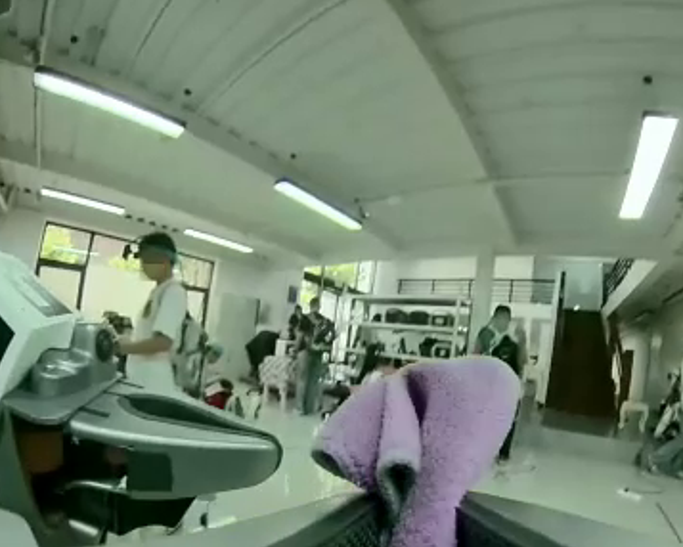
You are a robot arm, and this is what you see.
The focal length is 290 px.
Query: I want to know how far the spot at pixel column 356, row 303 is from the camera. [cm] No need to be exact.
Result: 480 centimeters
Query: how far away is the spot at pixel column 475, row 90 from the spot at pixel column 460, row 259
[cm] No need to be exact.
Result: 297 centimeters
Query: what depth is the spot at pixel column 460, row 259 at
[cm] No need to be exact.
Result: 457 centimeters
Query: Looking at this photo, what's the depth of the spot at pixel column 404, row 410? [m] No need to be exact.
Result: 0.10 meters
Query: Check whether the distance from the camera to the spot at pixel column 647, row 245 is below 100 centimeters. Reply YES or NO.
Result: NO
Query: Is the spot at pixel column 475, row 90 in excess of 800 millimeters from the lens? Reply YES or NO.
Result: YES
